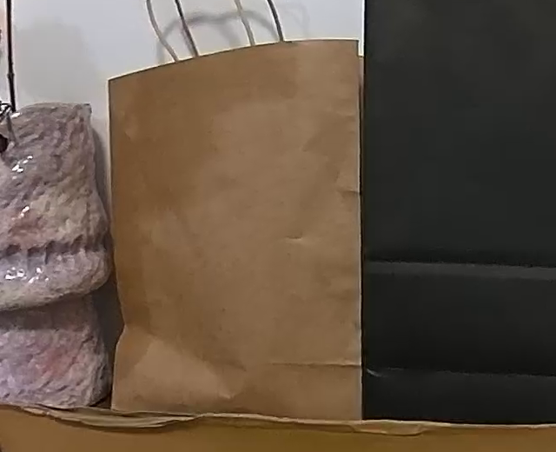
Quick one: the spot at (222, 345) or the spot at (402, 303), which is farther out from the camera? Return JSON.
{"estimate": "spot at (222, 345)"}

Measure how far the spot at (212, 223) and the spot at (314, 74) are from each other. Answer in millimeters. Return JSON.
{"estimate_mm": 124}

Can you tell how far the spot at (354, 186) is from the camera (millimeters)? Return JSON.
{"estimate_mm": 421}

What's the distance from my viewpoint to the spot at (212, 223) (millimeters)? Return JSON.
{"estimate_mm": 451}

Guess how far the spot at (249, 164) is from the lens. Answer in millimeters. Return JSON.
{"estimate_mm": 440}

